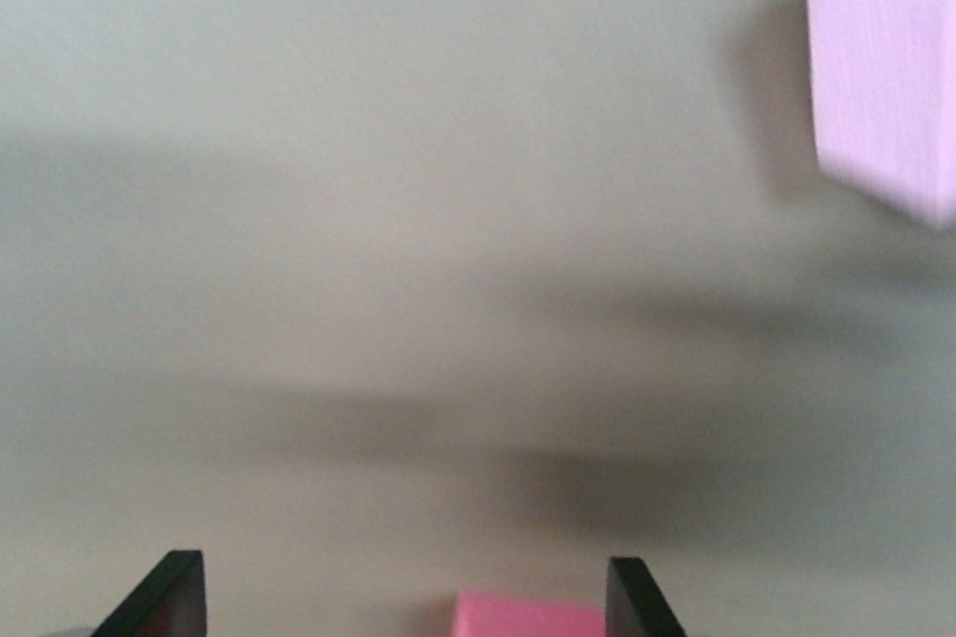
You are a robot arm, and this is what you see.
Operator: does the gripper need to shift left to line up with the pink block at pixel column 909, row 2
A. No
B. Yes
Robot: A
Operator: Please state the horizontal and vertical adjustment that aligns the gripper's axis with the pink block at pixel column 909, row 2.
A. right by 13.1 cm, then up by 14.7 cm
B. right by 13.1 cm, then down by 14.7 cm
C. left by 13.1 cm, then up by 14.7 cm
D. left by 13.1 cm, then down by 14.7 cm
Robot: A
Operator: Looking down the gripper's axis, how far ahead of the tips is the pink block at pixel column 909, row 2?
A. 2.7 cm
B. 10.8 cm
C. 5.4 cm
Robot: A
